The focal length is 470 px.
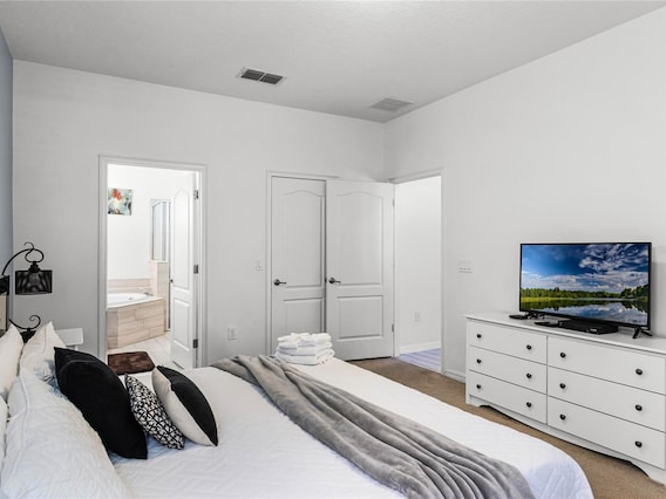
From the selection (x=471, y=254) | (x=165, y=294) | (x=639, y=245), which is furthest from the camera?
(x=165, y=294)

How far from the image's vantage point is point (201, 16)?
9.86ft

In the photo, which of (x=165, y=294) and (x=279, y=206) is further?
(x=165, y=294)

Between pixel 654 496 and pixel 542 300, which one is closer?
pixel 654 496

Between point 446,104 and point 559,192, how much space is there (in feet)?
5.12

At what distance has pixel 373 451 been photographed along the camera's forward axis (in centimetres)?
162

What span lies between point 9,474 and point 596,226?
11.5ft

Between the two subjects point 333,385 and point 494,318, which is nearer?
point 333,385

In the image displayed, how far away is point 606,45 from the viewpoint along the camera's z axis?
10.6 feet

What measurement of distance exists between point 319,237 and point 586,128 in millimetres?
2718

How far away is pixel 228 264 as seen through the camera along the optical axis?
4560 millimetres

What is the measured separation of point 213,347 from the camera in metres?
4.48

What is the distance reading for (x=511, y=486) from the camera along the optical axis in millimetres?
1496

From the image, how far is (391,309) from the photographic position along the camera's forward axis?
5360 millimetres

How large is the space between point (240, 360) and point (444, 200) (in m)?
2.67

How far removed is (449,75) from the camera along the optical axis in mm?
4023

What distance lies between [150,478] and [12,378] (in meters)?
0.67

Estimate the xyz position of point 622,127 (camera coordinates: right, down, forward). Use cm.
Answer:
(193, -82, 315)

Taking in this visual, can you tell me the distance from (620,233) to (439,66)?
1.87 m

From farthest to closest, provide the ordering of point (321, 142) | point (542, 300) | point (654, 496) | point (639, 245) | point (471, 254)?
point (321, 142) → point (471, 254) → point (542, 300) → point (639, 245) → point (654, 496)

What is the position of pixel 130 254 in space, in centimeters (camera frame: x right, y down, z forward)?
(-327, 9, 746)

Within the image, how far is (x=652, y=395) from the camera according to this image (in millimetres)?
2543

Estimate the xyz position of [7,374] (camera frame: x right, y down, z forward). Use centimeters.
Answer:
(-117, 45, 165)
